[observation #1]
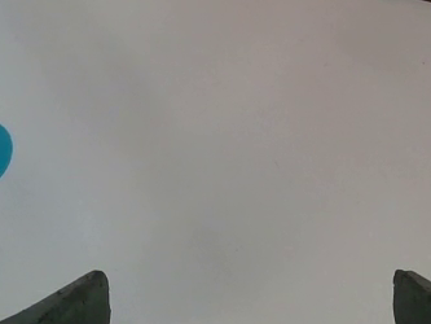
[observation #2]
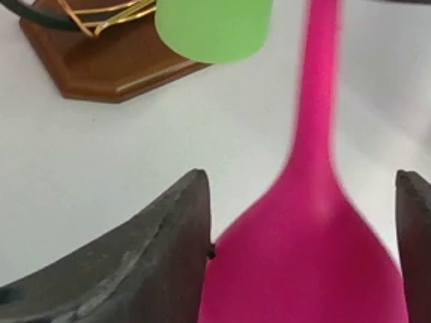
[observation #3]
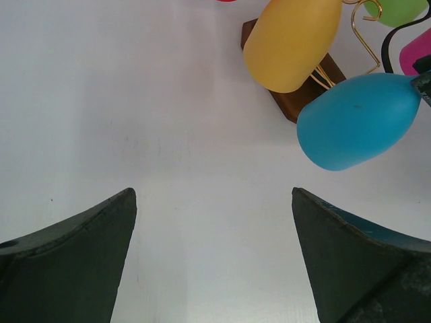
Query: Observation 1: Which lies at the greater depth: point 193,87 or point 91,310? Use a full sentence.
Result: Comparing how far point 193,87 and point 91,310 are from the camera, the farther is point 193,87.
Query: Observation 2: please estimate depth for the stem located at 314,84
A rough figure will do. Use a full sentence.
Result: The z-distance from the camera to the stem located at 314,84 is 12cm.
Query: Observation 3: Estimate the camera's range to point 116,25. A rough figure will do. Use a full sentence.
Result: The distance from the camera to point 116,25 is 41cm.
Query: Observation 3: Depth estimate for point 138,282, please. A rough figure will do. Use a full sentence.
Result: The estimated depth of point 138,282 from the camera is 32cm.
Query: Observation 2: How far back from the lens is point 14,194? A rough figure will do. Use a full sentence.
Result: From the lens, point 14,194 is about 47cm away.
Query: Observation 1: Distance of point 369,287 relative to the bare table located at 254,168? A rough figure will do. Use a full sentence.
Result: distance from the bare table located at 254,168 to point 369,287 is roughly 13cm
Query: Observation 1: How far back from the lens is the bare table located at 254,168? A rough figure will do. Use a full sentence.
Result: The bare table located at 254,168 appears at a camera distance of 42cm.
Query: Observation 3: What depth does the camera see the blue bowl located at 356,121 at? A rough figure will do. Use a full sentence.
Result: The range from the camera to the blue bowl located at 356,121 is 22cm.
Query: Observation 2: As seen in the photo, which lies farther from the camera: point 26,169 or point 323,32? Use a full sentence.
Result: Between point 323,32 and point 26,169, the one that lies farther from the camera is point 26,169.
